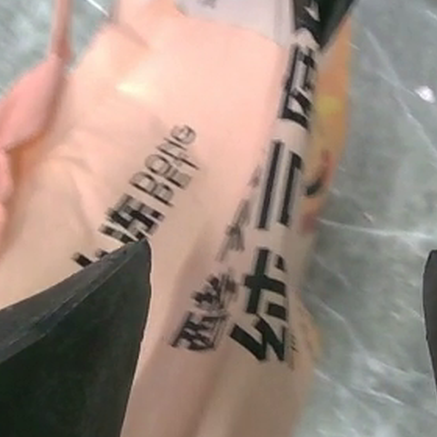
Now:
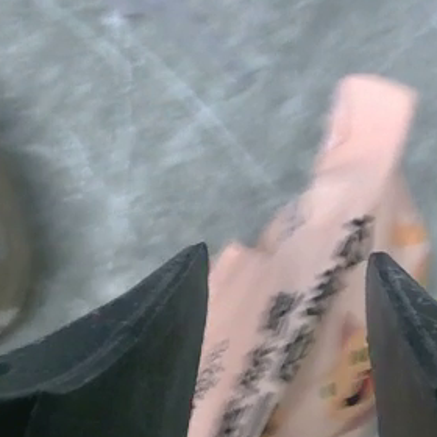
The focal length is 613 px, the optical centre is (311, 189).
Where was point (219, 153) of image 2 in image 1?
[85, 29]
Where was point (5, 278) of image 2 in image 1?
out of view
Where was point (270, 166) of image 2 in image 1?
hidden
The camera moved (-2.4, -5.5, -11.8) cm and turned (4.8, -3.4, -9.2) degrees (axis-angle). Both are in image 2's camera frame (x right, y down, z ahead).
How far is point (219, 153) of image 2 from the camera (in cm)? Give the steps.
In image 1: (85, 29)
Lens distortion: small
Corrected for the turn = (85, 29) rotated by (-4.8, 3.4, 9.2) degrees = (153, 55)
Shift in y = 55 − 153 = -98 px
Pixels from centre = 55 − 189 = -134 px
Depth = (focal length × move down − pixels from centre × move ahead) / shift = (613 × (-5.5) − (-134) × (-11.8)) / (-98) = (-3371.5 − 1581.2) / (-98) = -4952.7 / (-98) = 50.5 cm
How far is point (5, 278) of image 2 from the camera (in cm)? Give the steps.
In image 1: out of view, so can't triangulate
Depth ≈ 38.5 cm
